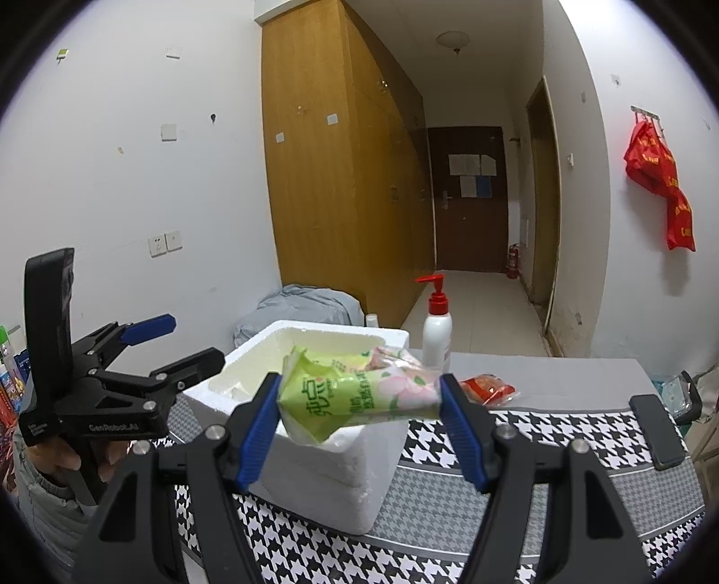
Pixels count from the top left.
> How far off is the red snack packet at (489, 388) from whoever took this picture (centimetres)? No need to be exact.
roughly 38 cm
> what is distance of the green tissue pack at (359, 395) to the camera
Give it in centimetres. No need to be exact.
roughly 10 cm
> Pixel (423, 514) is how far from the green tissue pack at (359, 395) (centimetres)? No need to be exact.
roughly 24 cm
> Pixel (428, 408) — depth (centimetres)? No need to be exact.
roughly 10 cm
